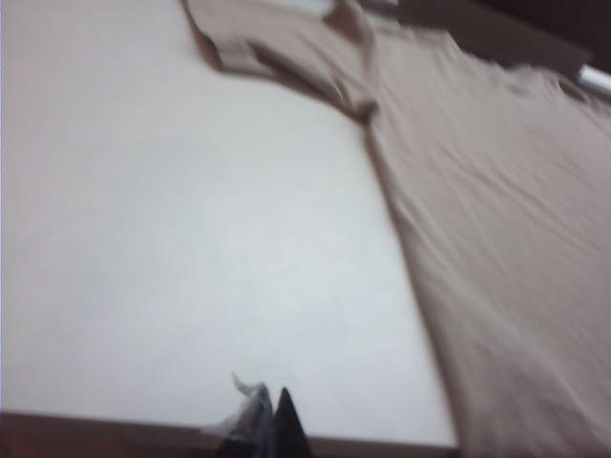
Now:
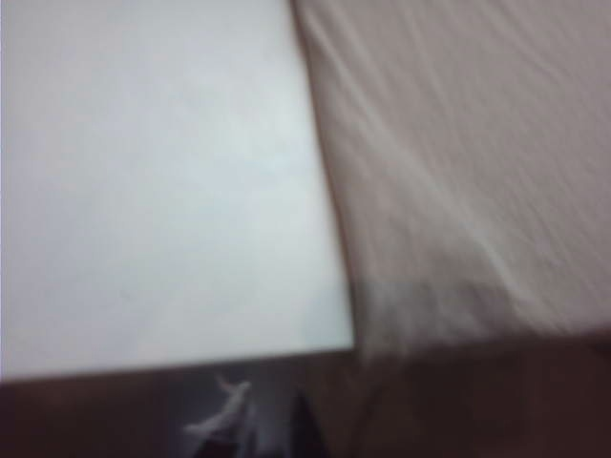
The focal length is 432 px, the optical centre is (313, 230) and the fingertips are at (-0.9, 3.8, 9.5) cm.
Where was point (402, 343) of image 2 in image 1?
[497, 448]
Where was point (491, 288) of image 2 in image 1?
[568, 410]
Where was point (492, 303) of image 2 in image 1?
[570, 423]
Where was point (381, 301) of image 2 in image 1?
[476, 408]
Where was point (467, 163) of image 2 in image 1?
[529, 310]
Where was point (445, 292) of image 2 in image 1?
[528, 408]
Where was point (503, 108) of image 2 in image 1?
[551, 272]
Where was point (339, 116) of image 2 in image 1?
[426, 267]
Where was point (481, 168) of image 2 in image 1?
[542, 315]
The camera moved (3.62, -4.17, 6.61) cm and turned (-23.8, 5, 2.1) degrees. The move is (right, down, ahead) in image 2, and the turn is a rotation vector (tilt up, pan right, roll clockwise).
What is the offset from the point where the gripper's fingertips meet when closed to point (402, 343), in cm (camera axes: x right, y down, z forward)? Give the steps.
Same point in image 1: (497, 448)
Lens distortion: small
With the camera's turn undone = (497, 448) rotated by (23.8, -5, -2.1) degrees = (441, 244)
Parallax in y = 244 - 343 = -99 px
Pixels from centre = 244 - 230 = 14 px
Depth = (focal length × move down - pixels from centre × move ahead) / parallax = (432 × (-4.17) - 14 × 6.61) / (-99) = (-1801.44 - 92.54) / (-99) = -1893.98 / (-99) = 19.1 cm
Right of the camera = (x - centre x) × depth / focal length = (402 - 313) × 19.1 / 432 = 3.9 cm
Down from the camera = (y - centre y) × depth / focal length = (343 - 230) × 19.1 / 432 = 5.0 cm
Offset = (right, down, depth) - fingertips = (3.9, 5.0, 19.1) - (-0.9, 3.8, 9.5) = (4.8, 1.2, 9.6) cm
Between the fingers? no
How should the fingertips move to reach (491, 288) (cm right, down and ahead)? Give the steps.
Same point in image 1: (568, 410)
Lens distortion: small
With the camera's turn undone = (568, 410) rotated by (23.8, -5, -2.1) degrees = (506, 210)
Parallax in y = 210 - 288 = -78 px
Pixels from centre = 210 - 230 = -20 px
Depth = (focal length × move down - pixels from centre × move ahead) / parallax = (432 × (-4.17) - (-20) × 6.61) / (-78) = (-1801.44 - (-132.2)) / (-78) = -1669.24 / (-78) = 21.4 cm
Right of the camera = (x - centre x) × depth / focal length = (491 - 313) × 21.4 / 432 = 8.8 cm
Down from the camera = (y - centre y) × depth / focal length = (288 - 230) × 21.4 / 432 = 2.9 cm
Offset = (right, down, depth) - fingertips = (8.8, 2.9, 21.4) - (-0.9, 3.8, 9.5) = (9.7, -0.9, 11.9) cm
Between the fingers? no
